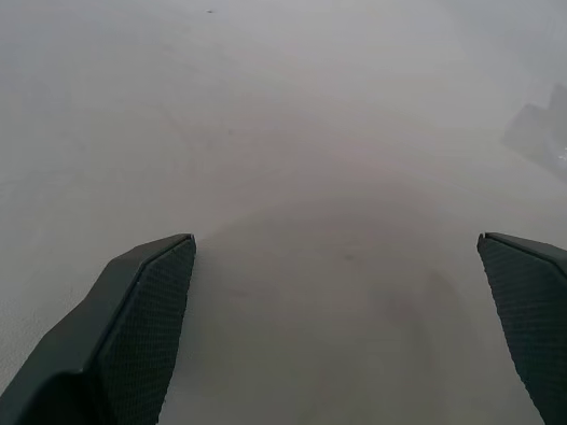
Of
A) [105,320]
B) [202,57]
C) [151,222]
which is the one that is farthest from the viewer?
[202,57]

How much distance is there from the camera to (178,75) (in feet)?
0.457

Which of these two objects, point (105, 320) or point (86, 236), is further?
point (86, 236)

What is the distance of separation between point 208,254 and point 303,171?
1.47 inches

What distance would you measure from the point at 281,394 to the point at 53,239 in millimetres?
64

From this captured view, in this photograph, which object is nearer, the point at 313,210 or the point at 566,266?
the point at 566,266

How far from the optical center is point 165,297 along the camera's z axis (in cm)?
8.1

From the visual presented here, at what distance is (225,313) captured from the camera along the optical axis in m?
0.096

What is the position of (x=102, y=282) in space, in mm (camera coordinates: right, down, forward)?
(-30, 12, 72)

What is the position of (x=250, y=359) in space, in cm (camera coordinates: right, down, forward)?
(-0.7, 3.1, 9.0)

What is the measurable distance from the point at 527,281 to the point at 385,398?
0.037m

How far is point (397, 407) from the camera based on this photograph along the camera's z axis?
8.7 cm

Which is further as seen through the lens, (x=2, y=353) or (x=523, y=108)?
(x=523, y=108)

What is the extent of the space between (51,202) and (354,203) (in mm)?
78

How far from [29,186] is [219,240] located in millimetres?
51

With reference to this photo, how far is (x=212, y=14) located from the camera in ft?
0.526

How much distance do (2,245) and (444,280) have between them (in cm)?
10.6

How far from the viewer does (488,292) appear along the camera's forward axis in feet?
0.339

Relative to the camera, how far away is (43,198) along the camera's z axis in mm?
108

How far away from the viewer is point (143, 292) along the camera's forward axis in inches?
2.77

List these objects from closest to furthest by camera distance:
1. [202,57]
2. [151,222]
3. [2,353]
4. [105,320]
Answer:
[105,320]
[2,353]
[151,222]
[202,57]

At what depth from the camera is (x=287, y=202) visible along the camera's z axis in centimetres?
11.6

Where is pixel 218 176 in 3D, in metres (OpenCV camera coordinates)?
(-0.018, -0.010, 0.118)
